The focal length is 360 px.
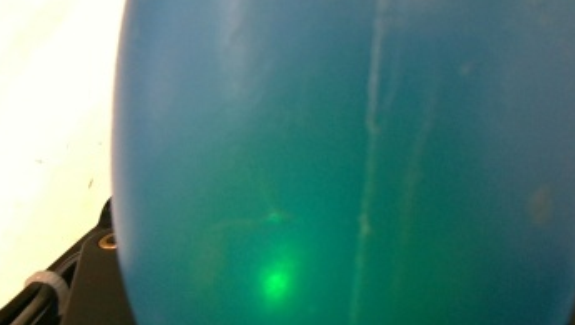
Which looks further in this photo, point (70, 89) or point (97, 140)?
point (70, 89)

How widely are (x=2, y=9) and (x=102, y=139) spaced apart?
0.584ft

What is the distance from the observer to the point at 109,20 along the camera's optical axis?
0.289 m

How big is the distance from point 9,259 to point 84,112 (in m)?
0.100

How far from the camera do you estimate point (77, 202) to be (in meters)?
0.202

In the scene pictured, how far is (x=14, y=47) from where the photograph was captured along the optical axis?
270 millimetres

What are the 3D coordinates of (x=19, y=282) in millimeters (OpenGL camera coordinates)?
(-136, -61, -177)

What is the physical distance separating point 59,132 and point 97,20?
113mm

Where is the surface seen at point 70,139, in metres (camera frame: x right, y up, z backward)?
(-0.138, 0.015, -0.226)

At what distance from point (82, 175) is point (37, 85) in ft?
0.299

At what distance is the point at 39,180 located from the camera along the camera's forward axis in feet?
0.685

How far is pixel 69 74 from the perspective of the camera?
0.256m

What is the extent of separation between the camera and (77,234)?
0.628 feet

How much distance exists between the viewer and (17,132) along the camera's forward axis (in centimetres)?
22.8

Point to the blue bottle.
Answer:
(362,169)

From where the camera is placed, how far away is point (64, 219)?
0.644ft

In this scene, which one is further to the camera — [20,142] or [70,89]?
[70,89]

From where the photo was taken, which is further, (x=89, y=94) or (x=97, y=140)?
(x=89, y=94)
